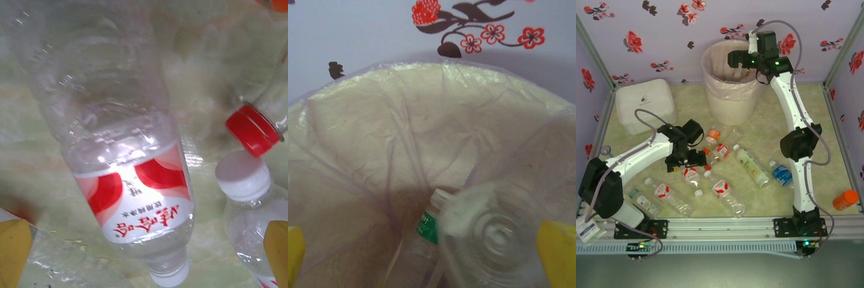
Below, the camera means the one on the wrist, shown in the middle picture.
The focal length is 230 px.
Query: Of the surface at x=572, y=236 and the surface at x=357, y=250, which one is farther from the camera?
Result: the surface at x=357, y=250
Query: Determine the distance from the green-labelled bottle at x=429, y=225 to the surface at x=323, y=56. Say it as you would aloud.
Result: twenty-six centimetres
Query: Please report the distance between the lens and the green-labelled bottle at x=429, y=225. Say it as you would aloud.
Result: twenty-eight centimetres
